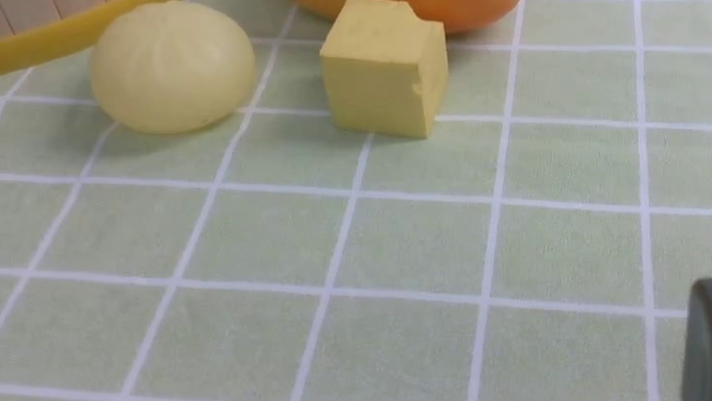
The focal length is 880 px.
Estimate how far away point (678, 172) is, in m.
0.289
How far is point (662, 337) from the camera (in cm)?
24.8
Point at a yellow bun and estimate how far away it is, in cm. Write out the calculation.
Pixel: (171, 66)
Opposite edges: (91, 77), (255, 57)
Size in the image = √((255 - 91)² + (77 - 57)²) = 165 px
Physical size ≈ 5.6 cm
Distance = focal length × physical size / size in the image = 880 × 5.6 / 165 = 29.9 cm
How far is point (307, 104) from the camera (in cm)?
33.0
